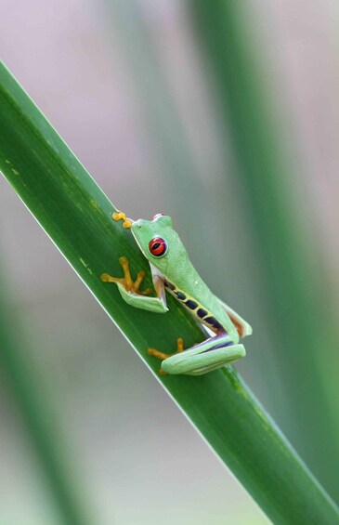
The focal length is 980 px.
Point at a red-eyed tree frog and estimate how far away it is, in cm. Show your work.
Position in the image: (186, 292)
Edges: (121, 212), (223, 364)
Span in the image = sqrt((223 - 121)^2 + (364 - 212)^2) = 183 px
True span: about 4.9 cm
Depth = focal length * true span / span in the image = 980 * 4.9 / 183 = 26.2 cm
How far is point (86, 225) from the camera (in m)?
0.207
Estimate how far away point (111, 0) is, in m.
0.279
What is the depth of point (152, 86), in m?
0.282
